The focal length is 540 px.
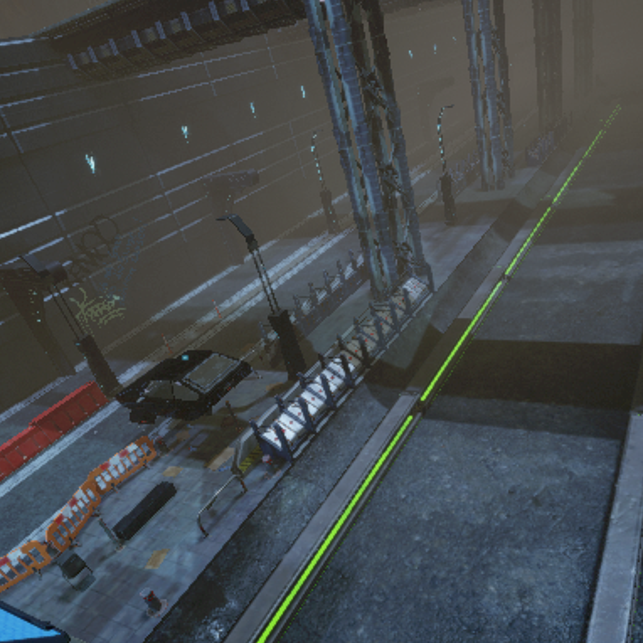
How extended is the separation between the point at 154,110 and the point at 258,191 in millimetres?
7816

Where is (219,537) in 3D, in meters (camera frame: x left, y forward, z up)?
(2.45, 12.70, -5.27)

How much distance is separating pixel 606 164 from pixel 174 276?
28.9 meters

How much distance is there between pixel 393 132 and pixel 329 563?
1639cm

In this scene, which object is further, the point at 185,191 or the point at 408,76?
the point at 408,76

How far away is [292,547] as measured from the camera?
40.0 ft

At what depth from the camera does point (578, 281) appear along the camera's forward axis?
72.8 ft

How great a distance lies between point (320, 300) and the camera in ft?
77.6

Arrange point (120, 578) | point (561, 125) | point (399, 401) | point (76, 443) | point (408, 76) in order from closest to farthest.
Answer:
point (120, 578) < point (399, 401) < point (76, 443) < point (561, 125) < point (408, 76)

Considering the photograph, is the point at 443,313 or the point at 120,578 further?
the point at 443,313

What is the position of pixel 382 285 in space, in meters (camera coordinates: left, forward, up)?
(-2.63, 22.69, 1.37)

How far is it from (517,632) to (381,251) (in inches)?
594

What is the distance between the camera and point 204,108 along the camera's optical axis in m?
32.5

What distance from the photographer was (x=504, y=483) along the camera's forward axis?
42.8ft

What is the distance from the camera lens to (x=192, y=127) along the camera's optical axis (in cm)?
3177

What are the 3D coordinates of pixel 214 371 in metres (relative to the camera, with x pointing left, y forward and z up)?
(3.14, 16.57, -1.59)

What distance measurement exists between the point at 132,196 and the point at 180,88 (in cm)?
693

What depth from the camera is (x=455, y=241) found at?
27288mm

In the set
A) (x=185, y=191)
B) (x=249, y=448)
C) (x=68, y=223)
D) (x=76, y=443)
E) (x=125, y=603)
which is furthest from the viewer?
(x=185, y=191)

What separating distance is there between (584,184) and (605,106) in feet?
81.4

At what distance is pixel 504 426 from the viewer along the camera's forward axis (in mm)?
15094

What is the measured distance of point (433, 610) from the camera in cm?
1036

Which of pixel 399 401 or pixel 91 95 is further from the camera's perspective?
pixel 91 95
